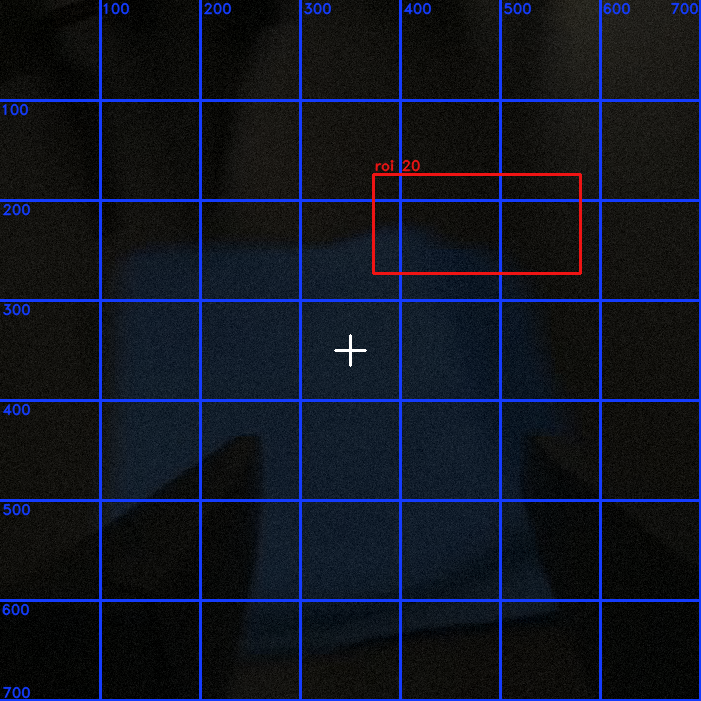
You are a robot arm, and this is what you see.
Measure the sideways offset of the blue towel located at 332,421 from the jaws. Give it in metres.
Left by 0.013 m.
